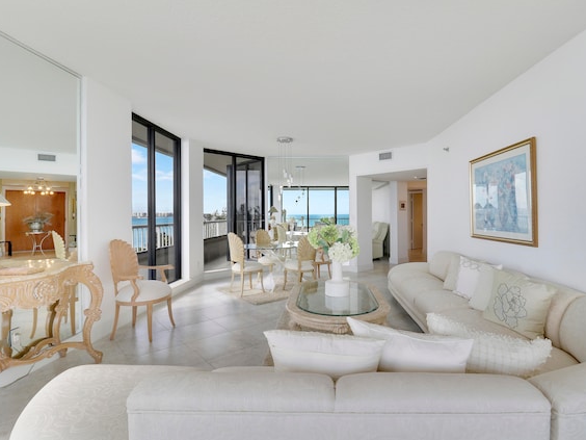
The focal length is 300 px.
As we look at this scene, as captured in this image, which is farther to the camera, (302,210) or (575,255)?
(302,210)

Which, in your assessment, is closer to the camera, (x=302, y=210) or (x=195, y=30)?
(x=195, y=30)

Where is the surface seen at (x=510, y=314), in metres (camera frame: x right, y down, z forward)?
(1.56, 0.68, 2.08)

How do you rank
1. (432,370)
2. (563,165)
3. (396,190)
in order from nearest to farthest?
(432,370)
(563,165)
(396,190)

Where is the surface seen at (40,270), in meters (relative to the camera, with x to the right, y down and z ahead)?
(-1.90, 0.38, 2.28)

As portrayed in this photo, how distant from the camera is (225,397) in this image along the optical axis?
92 cm

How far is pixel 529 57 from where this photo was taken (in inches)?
96.3

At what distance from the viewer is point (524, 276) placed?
2326mm

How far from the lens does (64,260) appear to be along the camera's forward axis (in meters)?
2.80

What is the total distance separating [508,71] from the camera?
8.80 ft

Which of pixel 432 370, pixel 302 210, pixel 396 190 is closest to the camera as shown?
pixel 432 370

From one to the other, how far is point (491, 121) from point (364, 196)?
3.65 meters

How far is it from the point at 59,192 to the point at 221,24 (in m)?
2.18

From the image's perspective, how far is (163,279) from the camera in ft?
12.1

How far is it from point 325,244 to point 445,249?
2709mm

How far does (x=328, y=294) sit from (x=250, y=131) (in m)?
3.09

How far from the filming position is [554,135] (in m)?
2.35

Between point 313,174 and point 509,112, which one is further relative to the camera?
point 313,174

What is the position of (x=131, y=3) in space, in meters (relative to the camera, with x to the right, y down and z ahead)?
(-1.01, -1.35, 1.88)

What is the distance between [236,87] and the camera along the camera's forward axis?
10.2 ft

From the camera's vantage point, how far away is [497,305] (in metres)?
2.22

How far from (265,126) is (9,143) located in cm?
291

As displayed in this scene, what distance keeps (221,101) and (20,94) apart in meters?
1.79
